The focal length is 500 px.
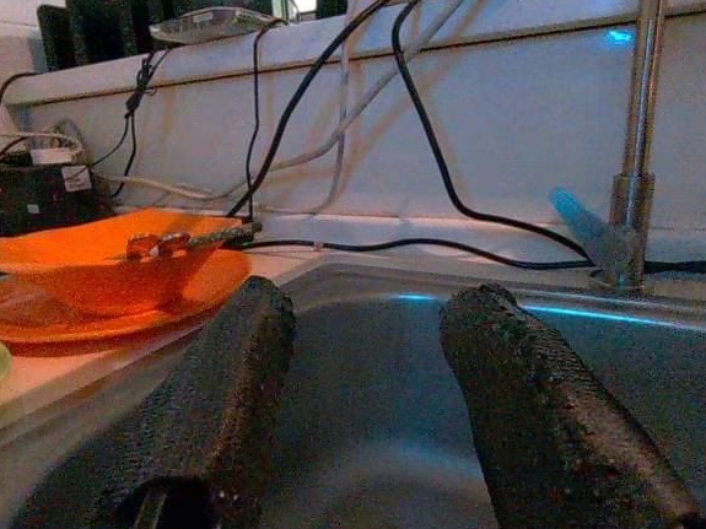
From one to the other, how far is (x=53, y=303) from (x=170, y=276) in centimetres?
12.0

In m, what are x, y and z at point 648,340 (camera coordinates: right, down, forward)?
(0.197, 0.051, 0.334)

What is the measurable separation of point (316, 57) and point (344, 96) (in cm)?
5.0

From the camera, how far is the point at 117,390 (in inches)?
11.31

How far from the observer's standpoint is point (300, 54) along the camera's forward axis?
487mm

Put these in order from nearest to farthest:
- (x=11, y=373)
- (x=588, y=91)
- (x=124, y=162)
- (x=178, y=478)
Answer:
(x=178, y=478)
(x=11, y=373)
(x=588, y=91)
(x=124, y=162)

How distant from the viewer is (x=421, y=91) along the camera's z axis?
44.2 centimetres

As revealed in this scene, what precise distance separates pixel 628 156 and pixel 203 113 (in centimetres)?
45.2

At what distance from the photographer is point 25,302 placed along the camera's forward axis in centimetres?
40.6

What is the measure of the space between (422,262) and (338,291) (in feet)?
0.311

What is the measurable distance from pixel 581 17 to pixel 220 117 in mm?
383

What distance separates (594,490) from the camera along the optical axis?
0.059 m

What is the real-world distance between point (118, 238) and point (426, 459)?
34.9cm

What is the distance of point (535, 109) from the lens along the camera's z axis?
40.4 centimetres

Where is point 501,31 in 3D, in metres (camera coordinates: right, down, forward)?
(0.117, -0.185, 0.394)

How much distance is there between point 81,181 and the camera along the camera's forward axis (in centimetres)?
67.0

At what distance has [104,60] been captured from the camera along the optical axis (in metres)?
0.720

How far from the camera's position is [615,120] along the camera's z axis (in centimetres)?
37.9

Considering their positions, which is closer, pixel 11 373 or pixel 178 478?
pixel 178 478

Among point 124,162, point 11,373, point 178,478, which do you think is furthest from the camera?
point 124,162

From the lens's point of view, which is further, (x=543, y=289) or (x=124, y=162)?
(x=124, y=162)

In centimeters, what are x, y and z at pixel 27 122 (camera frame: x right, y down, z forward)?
(-52.6, -23.0, 78.1)

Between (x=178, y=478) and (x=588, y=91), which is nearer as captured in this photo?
(x=178, y=478)
